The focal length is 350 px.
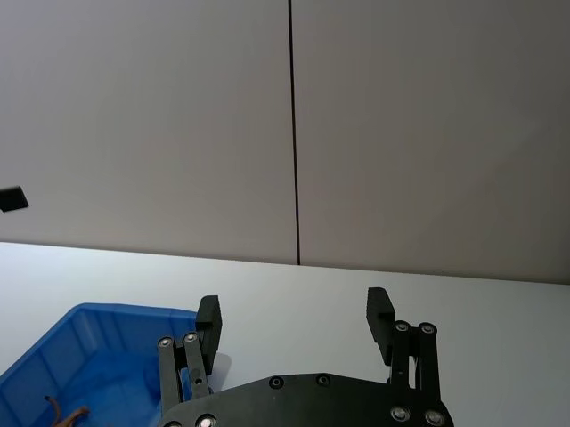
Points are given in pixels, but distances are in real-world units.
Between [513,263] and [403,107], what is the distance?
11.68 inches

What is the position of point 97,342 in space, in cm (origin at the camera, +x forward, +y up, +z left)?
(43.9, -16.2, 23.4)

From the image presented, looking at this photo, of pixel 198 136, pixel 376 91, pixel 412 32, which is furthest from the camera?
pixel 198 136

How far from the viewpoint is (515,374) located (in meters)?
0.39

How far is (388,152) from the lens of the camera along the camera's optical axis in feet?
1.64

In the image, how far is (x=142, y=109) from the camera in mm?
550

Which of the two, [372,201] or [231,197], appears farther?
[231,197]

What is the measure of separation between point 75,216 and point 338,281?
515 mm

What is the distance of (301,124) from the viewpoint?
50.8cm

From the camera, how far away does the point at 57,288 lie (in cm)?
57.6

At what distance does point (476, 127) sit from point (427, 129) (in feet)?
0.20

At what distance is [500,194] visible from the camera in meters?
0.49

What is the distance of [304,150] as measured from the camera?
0.53 metres

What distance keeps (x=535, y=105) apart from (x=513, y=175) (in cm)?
9.3

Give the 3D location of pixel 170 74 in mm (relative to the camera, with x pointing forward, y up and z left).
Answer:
(517, 207, 167)

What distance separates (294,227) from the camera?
1.924ft

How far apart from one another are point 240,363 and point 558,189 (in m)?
0.48

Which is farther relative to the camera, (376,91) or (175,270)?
(175,270)

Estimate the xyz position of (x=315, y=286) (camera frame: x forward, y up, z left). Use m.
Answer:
(0.552, -0.115, -0.051)

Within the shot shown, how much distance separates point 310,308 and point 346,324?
5.9cm

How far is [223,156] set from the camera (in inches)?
21.91

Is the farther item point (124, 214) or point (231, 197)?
point (124, 214)

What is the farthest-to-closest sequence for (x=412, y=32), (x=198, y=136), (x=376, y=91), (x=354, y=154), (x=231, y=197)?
(x=231, y=197), (x=198, y=136), (x=354, y=154), (x=376, y=91), (x=412, y=32)
